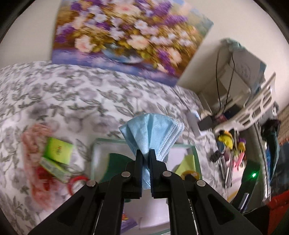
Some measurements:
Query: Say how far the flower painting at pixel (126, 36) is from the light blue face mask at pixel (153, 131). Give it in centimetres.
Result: 37.1
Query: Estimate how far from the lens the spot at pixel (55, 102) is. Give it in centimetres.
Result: 23.9
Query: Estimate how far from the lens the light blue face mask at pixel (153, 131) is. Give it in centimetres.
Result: 13.4
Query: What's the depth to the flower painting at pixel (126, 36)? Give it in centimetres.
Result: 30.1
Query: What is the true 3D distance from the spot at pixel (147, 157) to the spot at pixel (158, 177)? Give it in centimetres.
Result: 4.1
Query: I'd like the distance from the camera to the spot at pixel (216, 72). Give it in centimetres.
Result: 50.0
